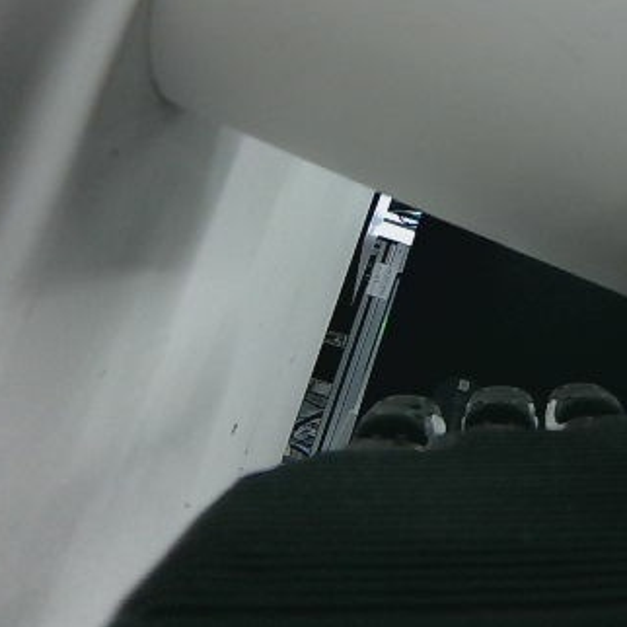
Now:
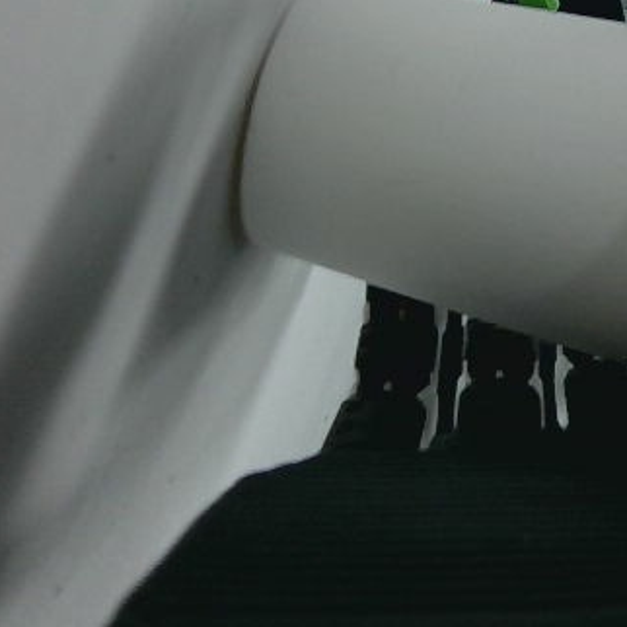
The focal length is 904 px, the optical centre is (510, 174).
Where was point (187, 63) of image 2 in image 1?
out of view
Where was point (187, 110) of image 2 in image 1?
out of view
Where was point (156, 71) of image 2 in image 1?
out of view
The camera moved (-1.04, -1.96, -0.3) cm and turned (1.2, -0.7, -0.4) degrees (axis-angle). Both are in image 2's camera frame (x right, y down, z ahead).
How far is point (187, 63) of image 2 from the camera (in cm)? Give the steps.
Same point in image 1: out of view, so can't triangulate
Depth by eye ≈ 12.0 cm
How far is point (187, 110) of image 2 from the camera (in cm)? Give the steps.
Same point in image 1: out of view, so can't triangulate
Depth by eye ≈ 12.7 cm
